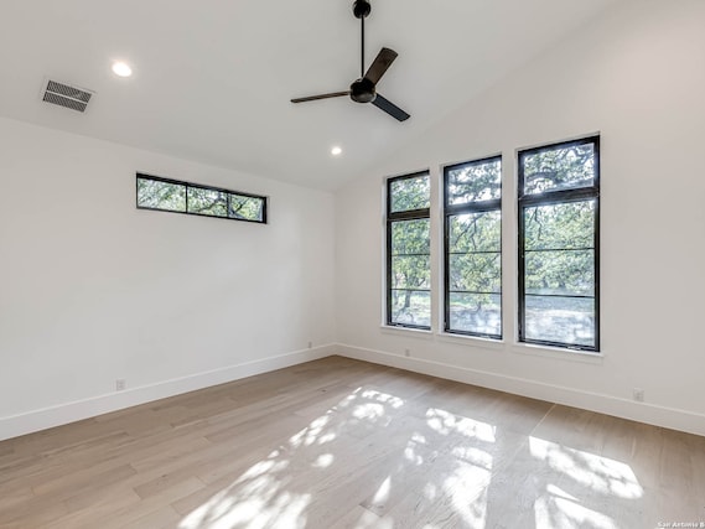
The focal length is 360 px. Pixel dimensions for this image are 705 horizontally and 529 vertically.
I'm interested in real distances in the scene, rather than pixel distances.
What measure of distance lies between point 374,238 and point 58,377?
3950 millimetres

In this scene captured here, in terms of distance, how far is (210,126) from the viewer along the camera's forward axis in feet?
12.8

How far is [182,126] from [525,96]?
12.2 ft

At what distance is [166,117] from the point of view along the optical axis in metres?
3.62

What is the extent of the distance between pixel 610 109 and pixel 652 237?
1297 mm

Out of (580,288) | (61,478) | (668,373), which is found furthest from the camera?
(580,288)

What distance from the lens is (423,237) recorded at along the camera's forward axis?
16.5 ft

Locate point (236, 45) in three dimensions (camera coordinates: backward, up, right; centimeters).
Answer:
(-309, 184, -97)

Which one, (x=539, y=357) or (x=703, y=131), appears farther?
(x=539, y=357)

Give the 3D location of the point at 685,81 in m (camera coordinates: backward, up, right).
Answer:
(-3.04, 1.60, 2.91)

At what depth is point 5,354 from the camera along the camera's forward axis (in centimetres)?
319

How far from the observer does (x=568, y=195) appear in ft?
12.2

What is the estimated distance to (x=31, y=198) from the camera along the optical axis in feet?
10.9

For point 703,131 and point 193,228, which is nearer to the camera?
point 703,131

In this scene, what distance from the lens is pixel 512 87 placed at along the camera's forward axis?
4089 millimetres

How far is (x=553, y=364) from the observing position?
3761 mm

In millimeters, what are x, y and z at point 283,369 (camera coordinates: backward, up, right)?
(-5192, -1502, -979)

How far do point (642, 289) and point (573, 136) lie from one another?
1.65 meters

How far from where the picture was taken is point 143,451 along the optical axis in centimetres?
292

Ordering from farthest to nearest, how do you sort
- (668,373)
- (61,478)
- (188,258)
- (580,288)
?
(188,258) > (580,288) > (668,373) > (61,478)

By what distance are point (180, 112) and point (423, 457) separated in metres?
3.80

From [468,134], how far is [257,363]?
13.4 feet
